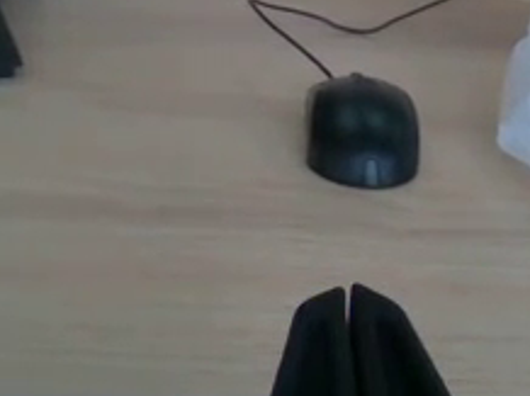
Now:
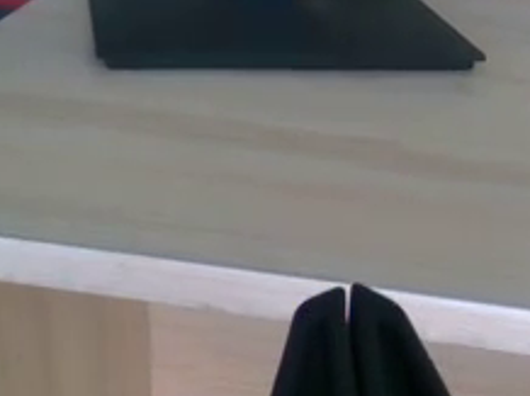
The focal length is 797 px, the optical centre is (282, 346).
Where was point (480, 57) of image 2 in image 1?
[18, 61]
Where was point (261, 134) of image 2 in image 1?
out of view
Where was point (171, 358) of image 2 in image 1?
out of view
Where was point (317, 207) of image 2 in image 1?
out of view
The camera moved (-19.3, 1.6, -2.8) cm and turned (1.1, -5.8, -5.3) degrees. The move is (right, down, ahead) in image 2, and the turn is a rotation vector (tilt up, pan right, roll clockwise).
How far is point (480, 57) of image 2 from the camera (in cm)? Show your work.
In image 1: (18, 61)
Lens distortion: small
With the camera's turn undone = (18, 61) rotated by (-1.1, 5.8, 5.3) degrees = (132, 67)
Parallax in x = 132 - 480 = -348 px
Pixels from centre = 132 - 282 = -150 px
Depth = (focal length * move right - pixels from centre * move ahead) / parallax = (797 * (-19.3) - (-150) * (-2.8)) / (-348) = (-15382.1 - 420) / (-348) = -15802.1 / (-348) = 45.4 cm
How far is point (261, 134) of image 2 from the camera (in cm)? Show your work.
In image 1: out of view, so can't triangulate
Depth by eye ~ 36.3 cm
